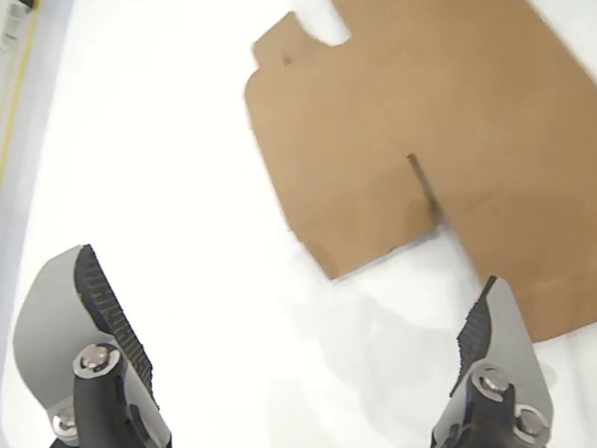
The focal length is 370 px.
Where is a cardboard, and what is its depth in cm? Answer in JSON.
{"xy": [452, 101], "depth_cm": 17.9}
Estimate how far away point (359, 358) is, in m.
0.20
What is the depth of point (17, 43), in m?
2.35
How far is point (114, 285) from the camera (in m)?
0.32
